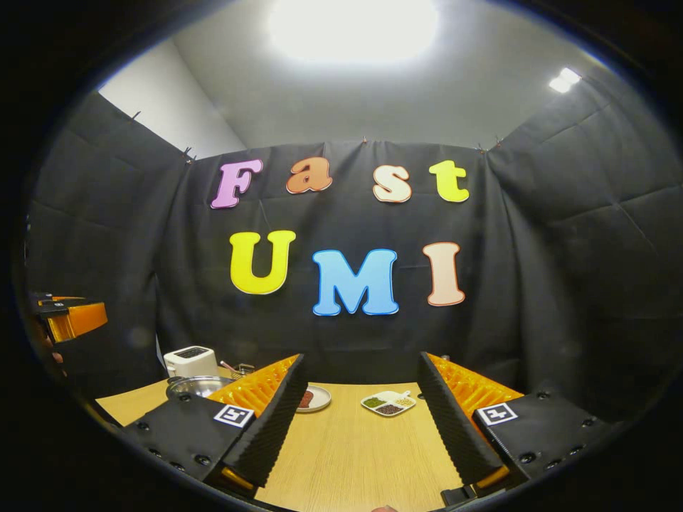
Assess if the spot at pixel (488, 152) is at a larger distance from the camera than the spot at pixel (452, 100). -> Nope.
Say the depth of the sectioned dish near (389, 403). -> 608 mm.
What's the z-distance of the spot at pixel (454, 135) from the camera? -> 2144 mm.
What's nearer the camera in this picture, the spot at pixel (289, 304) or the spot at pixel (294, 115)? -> The spot at pixel (289, 304).
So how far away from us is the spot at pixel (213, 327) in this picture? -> 940 mm.
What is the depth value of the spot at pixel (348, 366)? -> 872 mm.
